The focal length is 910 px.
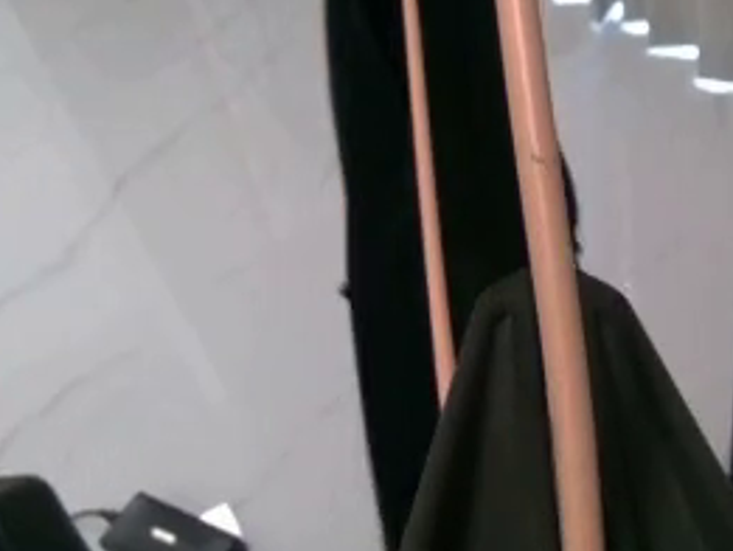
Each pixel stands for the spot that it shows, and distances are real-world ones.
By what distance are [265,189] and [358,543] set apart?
32.12 inches

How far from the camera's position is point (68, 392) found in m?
1.55

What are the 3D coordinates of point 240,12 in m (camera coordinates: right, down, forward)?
(-0.304, -0.652, 2.336)

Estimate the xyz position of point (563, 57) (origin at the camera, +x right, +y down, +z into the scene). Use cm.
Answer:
(43.0, -47.0, 194.6)

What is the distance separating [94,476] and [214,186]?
669mm

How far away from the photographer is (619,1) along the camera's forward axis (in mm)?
1952

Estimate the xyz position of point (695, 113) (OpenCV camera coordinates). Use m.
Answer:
(0.640, -0.314, 1.713)

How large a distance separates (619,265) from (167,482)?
2.660 feet

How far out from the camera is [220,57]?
7.232 ft

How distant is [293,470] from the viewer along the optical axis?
1337 mm

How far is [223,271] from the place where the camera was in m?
1.68

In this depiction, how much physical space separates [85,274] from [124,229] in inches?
4.83

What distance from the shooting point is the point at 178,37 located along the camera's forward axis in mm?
2312

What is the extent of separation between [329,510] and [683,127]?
3.258 ft

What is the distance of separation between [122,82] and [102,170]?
1.053 feet

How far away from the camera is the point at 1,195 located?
6.609 ft

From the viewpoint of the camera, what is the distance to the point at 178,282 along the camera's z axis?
5.546 feet

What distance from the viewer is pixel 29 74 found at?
92.63 inches
